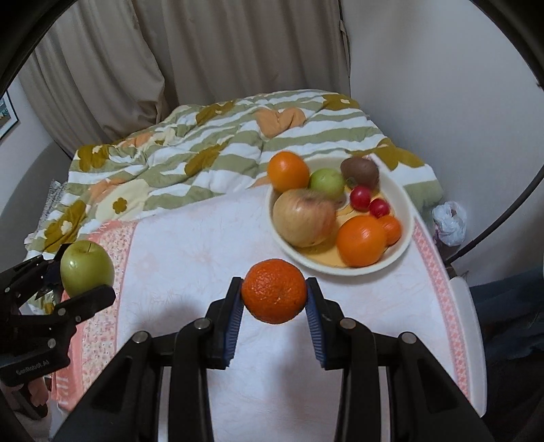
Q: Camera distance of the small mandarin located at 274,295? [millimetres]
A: 99 millimeters
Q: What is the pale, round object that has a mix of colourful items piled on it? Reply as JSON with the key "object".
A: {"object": "plate"}
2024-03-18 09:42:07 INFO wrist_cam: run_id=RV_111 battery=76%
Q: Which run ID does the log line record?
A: Run ID RV_111
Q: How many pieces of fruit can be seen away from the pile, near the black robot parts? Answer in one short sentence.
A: There are two pieces of fruit away from the pile.
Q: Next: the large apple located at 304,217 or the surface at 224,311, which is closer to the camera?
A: the surface at 224,311
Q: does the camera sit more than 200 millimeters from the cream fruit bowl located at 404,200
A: yes
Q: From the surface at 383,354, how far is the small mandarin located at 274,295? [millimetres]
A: 58 millimeters
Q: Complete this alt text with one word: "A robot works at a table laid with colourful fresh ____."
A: fruit
